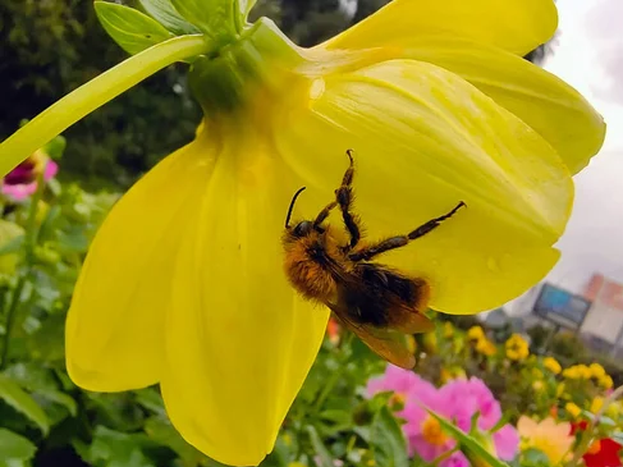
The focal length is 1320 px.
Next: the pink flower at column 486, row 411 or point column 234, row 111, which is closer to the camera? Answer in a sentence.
Of the pink flower at column 486, row 411 and point column 234, row 111, the lower depth value goes to point column 234, row 111.

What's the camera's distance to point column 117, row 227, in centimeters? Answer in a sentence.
From the viewpoint of this photo, point column 117, row 227 is 34cm away.

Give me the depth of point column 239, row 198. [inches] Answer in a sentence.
Seen from the camera, point column 239, row 198 lies at a depth of 13in.

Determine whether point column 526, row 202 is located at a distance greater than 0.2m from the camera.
yep

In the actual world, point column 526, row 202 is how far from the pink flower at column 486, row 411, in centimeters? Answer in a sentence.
Measured in 3D, the distance from point column 526, row 202 to the pink flower at column 486, row 411 is 34cm.

